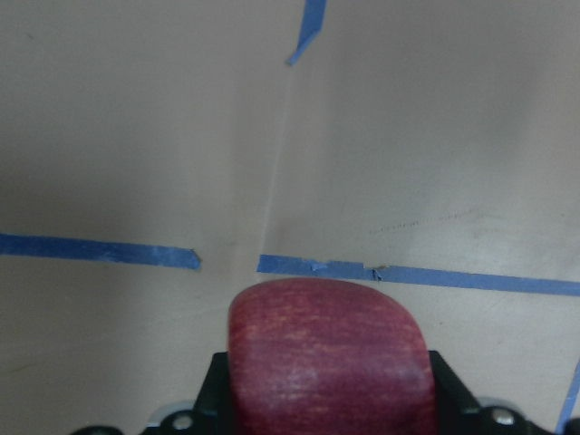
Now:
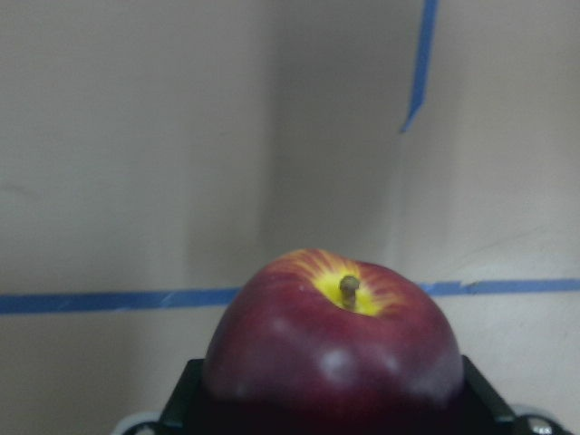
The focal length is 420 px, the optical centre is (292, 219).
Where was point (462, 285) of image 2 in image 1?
[365, 268]
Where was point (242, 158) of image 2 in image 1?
[57, 75]
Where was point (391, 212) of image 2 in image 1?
[270, 168]
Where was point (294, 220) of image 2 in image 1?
[133, 165]
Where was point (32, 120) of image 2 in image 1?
out of view
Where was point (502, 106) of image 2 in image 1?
[434, 46]
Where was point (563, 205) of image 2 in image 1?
[509, 183]
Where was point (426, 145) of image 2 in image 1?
[322, 86]
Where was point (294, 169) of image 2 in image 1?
[132, 99]
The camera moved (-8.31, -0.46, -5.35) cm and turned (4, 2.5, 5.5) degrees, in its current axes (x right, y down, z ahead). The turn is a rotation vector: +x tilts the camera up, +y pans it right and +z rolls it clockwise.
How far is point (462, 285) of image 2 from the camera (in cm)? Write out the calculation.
Match in image 1: (365, 268)
Lens distortion: small
Corrected for the turn = (365, 268) rotated by (-4, -2.5, -5.5) degrees = (353, 291)
Parallax in x = 353 − 462 = -109 px
Pixels from centre = 353 − 292 = 61 px
Depth = (focal length × move right − pixels from centre × move ahead) / parallax = (420 × (-8.31) − 61 × (-5.35)) / (-109) = (-3490.2 − (-326.35)) / (-109) = -3163.85 / (-109) = 29.0 cm
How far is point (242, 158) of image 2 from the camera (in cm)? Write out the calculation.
Match in image 1: (57, 75)
Lens distortion: small
Corrected for the turn = (57, 75) rotated by (-4, -2.5, -5.5) degrees = (26, 128)
Parallax in x = 26 − 242 = -216 px
Pixels from centre = 26 − 292 = -266 px
Depth = (focal length × move right − pixels from centre × move ahead) / parallax = (420 × (-8.31) − (-266) × (-5.35)) / (-216) = (-3490.2 − 1423.1) / (-216) = -4913.3 / (-216) = 22.7 cm
